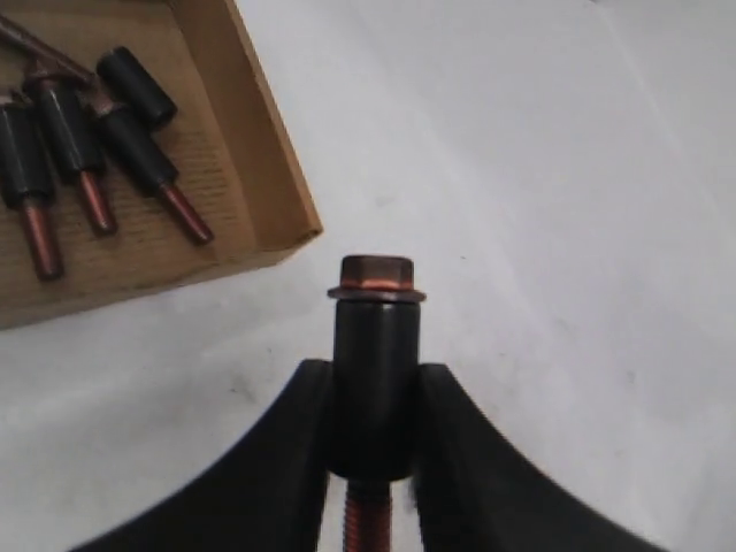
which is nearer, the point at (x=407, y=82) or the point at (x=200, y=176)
point at (x=200, y=176)
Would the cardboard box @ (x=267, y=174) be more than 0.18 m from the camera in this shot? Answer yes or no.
Yes
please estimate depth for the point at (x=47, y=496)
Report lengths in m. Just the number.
0.193
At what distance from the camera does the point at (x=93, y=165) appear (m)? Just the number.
0.228
